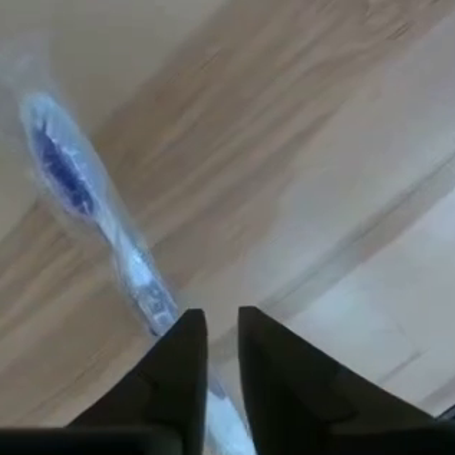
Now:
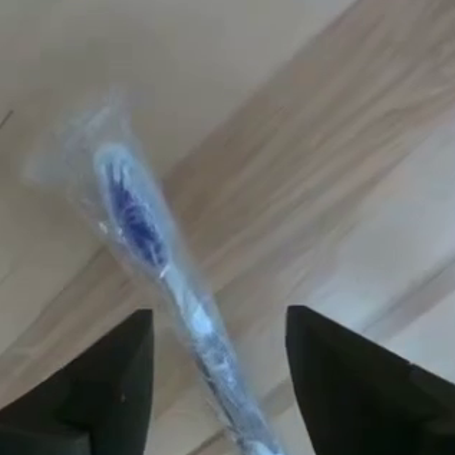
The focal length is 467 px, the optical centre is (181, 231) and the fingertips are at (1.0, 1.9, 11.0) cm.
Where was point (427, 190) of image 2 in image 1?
[362, 141]
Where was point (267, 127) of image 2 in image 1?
[201, 77]
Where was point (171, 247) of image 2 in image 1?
[104, 197]
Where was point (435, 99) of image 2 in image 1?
[365, 51]
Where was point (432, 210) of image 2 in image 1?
[369, 160]
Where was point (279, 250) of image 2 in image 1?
[217, 201]
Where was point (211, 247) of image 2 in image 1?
[148, 198]
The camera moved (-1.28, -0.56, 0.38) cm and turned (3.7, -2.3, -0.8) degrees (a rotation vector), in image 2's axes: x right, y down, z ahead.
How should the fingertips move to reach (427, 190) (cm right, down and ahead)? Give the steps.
In image 1: (362, 141)
Lens distortion: small
Corrected for the turn = (362, 141) rotated by (-3.7, 2.3, 0.8) degrees = (383, 173)
Disparity in x = 383 − 427 = -44 px
Pixels from centre = 383 − 181 = 202 px
Depth = (focal length × move right − pixels from centre × move ahead) / disparity = (467 × (-1.28) − 202 × 0.38) / (-44) = (-597.76 − 76.76) / (-44) = -674.52 / (-44) = 15.3 cm
Right of the camera = (x − centre x) × depth / focal length = (427 − 181) × 15.3 / 467 = 8.1 cm
Down from the camera = (y − centre y) × depth / focal length = (190 − 231) × 15.3 / 467 = -1.3 cm
Offset = (right, down, depth) − fingertips = (8.1, -1.3, 15.3) − (1.0, 1.9, 11.0) = (7.1, -3.2, 4.3) cm
If I closed now, would that point be between the fingertips? no
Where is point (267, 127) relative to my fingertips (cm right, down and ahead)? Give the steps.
In image 1: (201, 77)
Lens distortion: small
Corrected for the turn = (201, 77) rotated by (-3.7, 2.3, 0.8) degrees = (221, 110)
Disparity in x = 221 − 267 = -46 px
Pixels from centre = 221 − 181 = 40 px
Depth = (focal length × move right − pixels from centre × move ahead) / disparity = (467 × (-1.28) − 40 × 0.38) / (-46) = (-597.76 − 15.2) / (-46) = -612.96 / (-46) = 13.3 cm
Right of the camera = (x − centre x) × depth / focal length = (267 − 181) × 13.3 / 467 = 2.4 cm
Down from the camera = (y − centre y) × depth / focal length = (127 − 231) × 13.3 / 467 = -3.0 cm
Offset = (right, down, depth) − fingertips = (2.4, -3.0, 13.3) − (1.0, 1.9, 11.0) = (1.4, -4.9, 2.3) cm
If I closed now, would that point be between the fingertips? no
